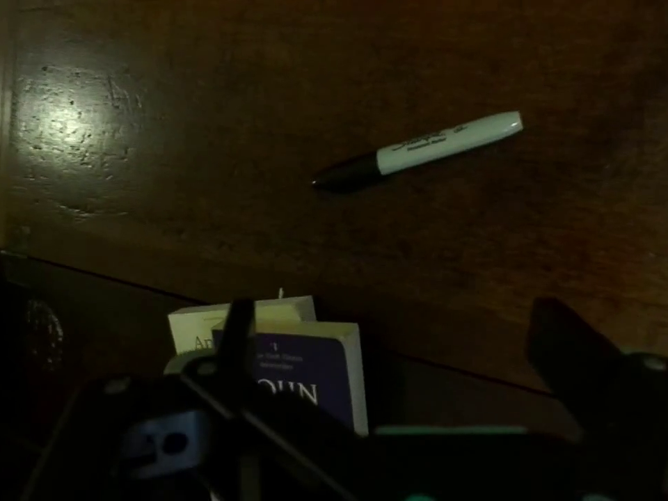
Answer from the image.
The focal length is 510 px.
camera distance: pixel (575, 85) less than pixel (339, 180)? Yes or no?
yes
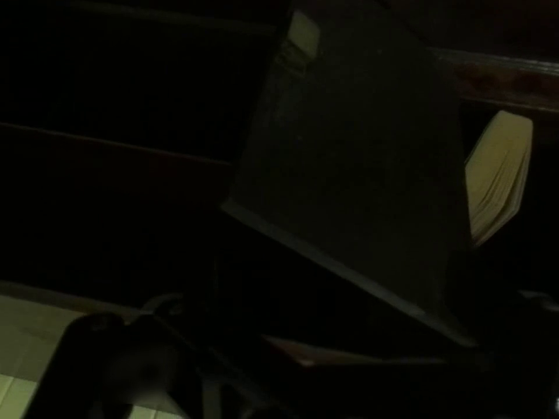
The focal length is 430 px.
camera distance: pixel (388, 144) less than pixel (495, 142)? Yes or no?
yes
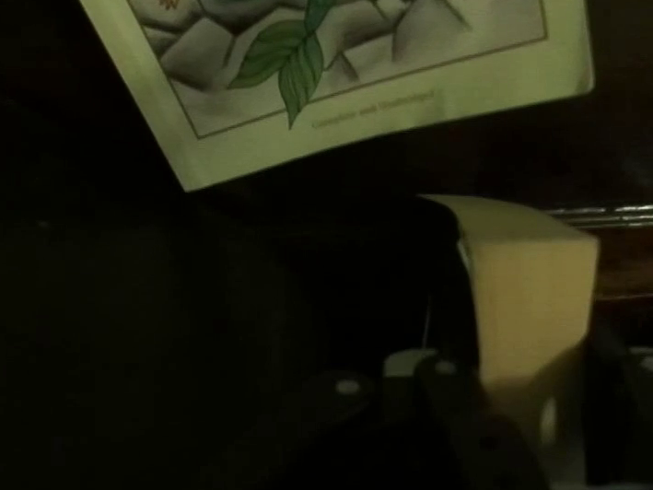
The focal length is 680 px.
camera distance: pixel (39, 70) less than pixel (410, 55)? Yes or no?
no
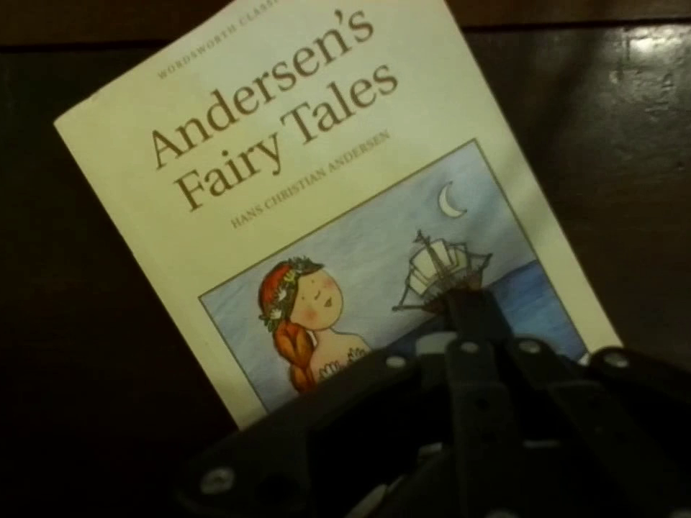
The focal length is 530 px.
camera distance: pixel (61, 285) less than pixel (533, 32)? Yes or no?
no
